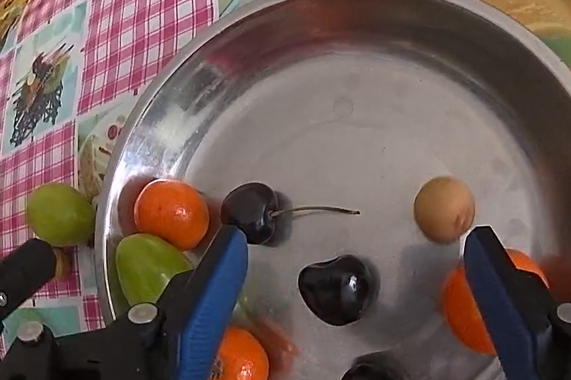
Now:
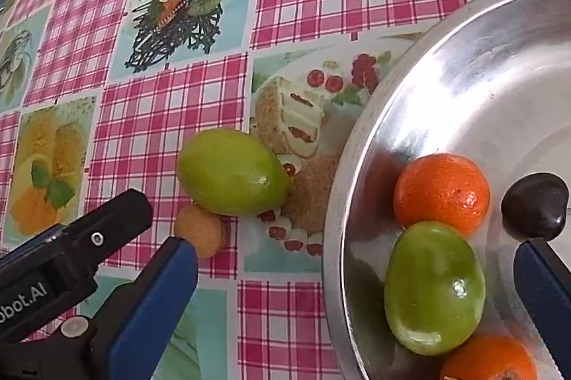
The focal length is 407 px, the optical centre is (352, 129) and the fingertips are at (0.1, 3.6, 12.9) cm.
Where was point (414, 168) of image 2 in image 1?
[141, 195]
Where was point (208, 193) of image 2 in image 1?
[42, 234]
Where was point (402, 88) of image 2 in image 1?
[134, 133]
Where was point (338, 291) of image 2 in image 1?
[106, 299]
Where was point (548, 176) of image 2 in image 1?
[252, 184]
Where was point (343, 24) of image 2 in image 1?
[130, 83]
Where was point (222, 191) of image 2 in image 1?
[47, 231]
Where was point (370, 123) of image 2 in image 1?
[115, 166]
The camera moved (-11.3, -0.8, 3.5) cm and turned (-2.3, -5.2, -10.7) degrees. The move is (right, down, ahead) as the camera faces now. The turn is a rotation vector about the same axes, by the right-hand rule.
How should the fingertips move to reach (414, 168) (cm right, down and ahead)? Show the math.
Match in image 1: (141, 195)
Lens distortion: too large to triangulate
Estimated depth ~ 15.2 cm
Right of the camera = (x - centre x) * depth / focal length = (414 - 352) * 15.2 / 407 = 2.3 cm
Down from the camera = (y - centre y) * depth / focal length = (168 - 129) * 15.2 / 407 = 1.5 cm
From the fingertips = (right, down, depth) - fingertips = (2.3, 1.5, 15.2) - (0.1, 3.6, 12.9) = (2.2, -2.1, 2.3) cm
Between the fingers? no
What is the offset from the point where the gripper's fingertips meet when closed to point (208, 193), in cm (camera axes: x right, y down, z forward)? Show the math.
Match in image 1: (42, 234)
Lens distortion: too large to triangulate
Estimated depth ~ 17.1 cm
Right of the camera ~ -6.4 cm
Down from the camera ~ 2.9 cm
From the fingertips = (right, down, depth) - fingertips = (-6.4, 2.9, 17.1) - (0.1, 3.6, 12.9) = (-6.5, -0.7, 4.2) cm
Between the fingers? no
